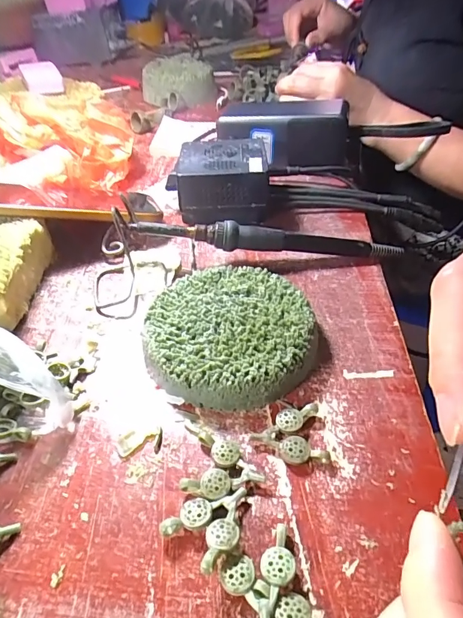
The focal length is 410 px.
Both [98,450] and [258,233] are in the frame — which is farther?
[258,233]

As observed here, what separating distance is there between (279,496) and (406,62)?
0.521 meters

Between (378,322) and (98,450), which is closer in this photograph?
(98,450)

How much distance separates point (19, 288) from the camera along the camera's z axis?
278mm

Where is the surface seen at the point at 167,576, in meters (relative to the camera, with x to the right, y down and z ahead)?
(-0.027, 0.110, 0.170)

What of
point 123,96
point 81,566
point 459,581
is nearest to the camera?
point 459,581

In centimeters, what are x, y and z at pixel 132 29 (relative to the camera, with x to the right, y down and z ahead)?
(-19.8, -56.1, 83.1)

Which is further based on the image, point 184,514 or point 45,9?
point 45,9

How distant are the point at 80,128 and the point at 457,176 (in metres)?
0.423

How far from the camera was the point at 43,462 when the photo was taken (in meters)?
0.210

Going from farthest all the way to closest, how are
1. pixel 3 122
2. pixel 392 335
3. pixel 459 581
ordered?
1. pixel 3 122
2. pixel 392 335
3. pixel 459 581

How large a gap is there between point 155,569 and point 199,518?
2.6cm

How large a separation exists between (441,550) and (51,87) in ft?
2.050

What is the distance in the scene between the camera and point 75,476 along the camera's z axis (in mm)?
204

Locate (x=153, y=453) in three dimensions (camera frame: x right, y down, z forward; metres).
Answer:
(-0.040, 0.074, 0.210)

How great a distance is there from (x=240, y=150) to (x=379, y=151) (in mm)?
243

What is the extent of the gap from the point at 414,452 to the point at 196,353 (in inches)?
4.82

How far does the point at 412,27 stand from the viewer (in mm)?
462

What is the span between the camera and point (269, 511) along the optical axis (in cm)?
18.7

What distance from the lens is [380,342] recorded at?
26.0 cm

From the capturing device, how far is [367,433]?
214 mm

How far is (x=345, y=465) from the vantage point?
0.202 meters

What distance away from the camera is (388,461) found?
20.3 cm
